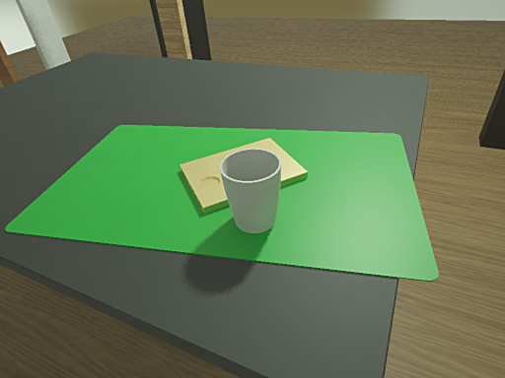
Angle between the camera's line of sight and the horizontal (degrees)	37 degrees
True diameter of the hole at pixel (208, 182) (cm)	4 centimetres
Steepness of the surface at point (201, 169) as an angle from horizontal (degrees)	0 degrees
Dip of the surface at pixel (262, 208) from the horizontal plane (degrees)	84 degrees
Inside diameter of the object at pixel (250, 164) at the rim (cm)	8 centimetres
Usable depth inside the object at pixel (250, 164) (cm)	9 centimetres
